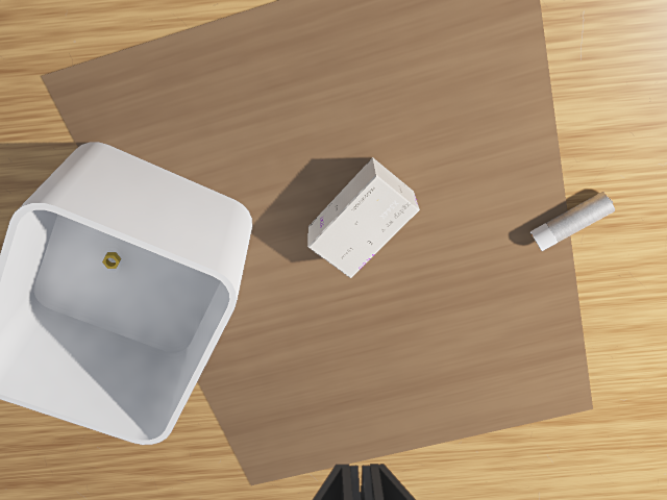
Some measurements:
How much distance separates the camera from the battery seen at [573, 221]? Reply in plain English.
The camera is 15.6 inches from the battery seen at [573, 221].
How far is point [557, 320] from me, looking through this camera? Reply in plain English.
It's 17.7 inches away.
From where the camera sits, does the box seen at [362, 218] lie nearer than the bin seen at [126, 315]?
yep
what is distance of the nut seen at [108, 263] to the camera
Reply in plain English.
16.3 inches, roughly.
Which of the two, point [533, 279] or point [144, 496], is further from the camera? Reply in plain English.
Point [144, 496] is the farther one.
